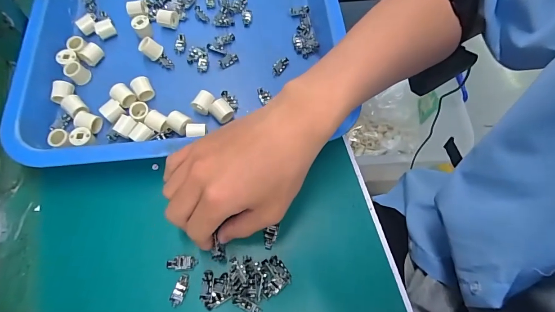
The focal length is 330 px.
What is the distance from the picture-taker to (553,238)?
25.2cm

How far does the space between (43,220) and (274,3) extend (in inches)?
13.89

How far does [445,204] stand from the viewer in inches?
13.60

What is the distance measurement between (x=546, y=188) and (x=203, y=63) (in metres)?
0.34

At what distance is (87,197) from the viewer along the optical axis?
325mm

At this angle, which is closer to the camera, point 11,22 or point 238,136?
point 238,136

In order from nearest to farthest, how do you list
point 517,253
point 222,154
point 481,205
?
point 222,154, point 517,253, point 481,205

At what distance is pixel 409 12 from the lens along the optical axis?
0.977 feet

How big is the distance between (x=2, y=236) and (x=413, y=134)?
90.1 cm

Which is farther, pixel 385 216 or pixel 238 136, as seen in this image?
pixel 385 216

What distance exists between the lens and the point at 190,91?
36.6cm

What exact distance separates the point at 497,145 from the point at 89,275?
0.38 metres

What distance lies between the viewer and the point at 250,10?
412 millimetres

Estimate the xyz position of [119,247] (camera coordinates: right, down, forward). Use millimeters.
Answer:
(-151, 88, 317)

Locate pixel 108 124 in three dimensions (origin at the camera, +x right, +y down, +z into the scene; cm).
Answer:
(-17.5, -3.3, 34.2)

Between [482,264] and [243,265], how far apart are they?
0.21 meters

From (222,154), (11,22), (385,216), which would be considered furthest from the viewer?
(385,216)

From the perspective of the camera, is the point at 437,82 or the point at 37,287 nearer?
the point at 37,287

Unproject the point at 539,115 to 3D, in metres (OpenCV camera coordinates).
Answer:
(0.198, -0.030, 0.251)

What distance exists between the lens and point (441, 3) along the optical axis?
0.29 meters

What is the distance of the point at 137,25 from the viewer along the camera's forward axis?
0.38 meters

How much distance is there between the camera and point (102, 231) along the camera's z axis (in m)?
0.32

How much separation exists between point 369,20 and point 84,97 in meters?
0.31
